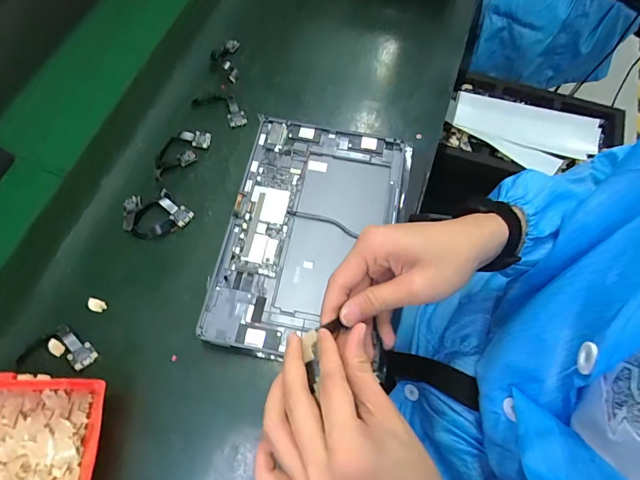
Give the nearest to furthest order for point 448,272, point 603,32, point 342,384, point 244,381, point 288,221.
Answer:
point 342,384 → point 448,272 → point 244,381 → point 288,221 → point 603,32

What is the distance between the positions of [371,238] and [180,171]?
0.883ft

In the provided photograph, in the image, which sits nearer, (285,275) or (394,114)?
(285,275)

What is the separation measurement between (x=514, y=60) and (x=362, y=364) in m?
0.73

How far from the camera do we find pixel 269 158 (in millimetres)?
437

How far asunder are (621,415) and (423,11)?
1.904 ft

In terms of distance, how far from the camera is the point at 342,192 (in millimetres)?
422

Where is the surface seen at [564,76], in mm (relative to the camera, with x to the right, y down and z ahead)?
(487, -325, 774)

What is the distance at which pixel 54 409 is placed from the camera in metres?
0.35

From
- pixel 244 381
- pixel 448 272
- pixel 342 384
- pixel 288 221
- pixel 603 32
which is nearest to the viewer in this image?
pixel 342 384

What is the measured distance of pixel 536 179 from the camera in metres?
0.35

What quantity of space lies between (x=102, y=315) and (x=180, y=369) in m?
0.10

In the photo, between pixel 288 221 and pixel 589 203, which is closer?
pixel 589 203

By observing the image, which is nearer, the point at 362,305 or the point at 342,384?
the point at 342,384

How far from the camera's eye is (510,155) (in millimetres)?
705

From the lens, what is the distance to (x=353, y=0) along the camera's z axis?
2.076ft

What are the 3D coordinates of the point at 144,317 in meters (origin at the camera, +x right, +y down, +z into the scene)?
(-0.174, 0.077, 0.390)

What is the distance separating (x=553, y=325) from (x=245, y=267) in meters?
0.27

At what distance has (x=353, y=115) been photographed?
482 mm

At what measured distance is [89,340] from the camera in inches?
14.95

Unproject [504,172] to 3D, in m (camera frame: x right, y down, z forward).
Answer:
(0.328, -0.120, 0.693)

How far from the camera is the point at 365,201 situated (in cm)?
41.7

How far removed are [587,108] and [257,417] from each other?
0.76 meters
